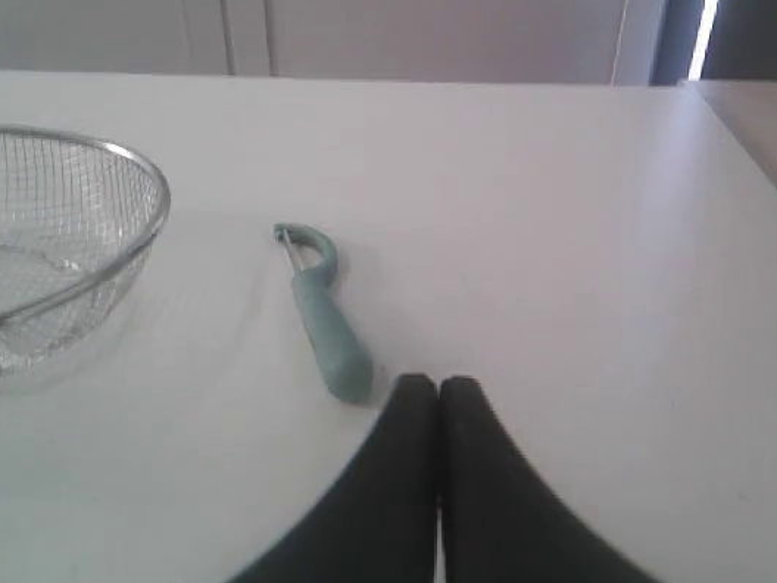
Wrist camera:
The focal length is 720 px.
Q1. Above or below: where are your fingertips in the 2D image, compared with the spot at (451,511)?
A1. above

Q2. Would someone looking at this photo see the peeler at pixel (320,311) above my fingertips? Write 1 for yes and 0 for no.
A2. 1

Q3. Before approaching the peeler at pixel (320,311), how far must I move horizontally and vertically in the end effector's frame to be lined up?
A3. 2.2 in left, 3.9 in down

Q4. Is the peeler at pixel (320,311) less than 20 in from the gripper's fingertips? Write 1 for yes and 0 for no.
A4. 1

